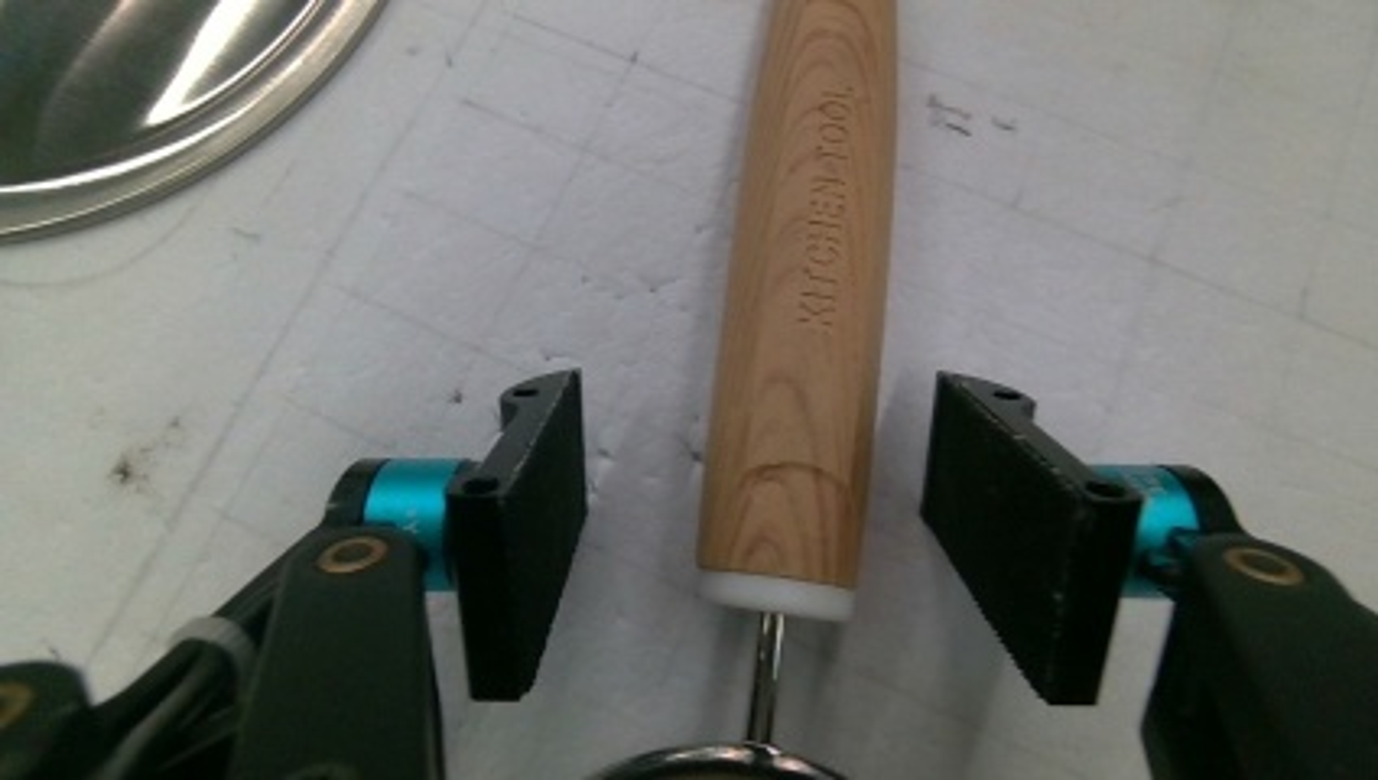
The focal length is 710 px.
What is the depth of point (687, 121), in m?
0.123
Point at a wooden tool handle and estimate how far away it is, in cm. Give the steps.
Position in the image: (810, 294)
Edges: (727, 297), (882, 312)
Size in the image = √((882 − 727)² + (312 − 297)²) = 156 px
Physical size ≈ 2.2 cm
Depth = focal length × physical size / size in the image = 710 × 2.2 / 156 = 10.0 cm
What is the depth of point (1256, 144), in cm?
12.1
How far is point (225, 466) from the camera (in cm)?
11.0
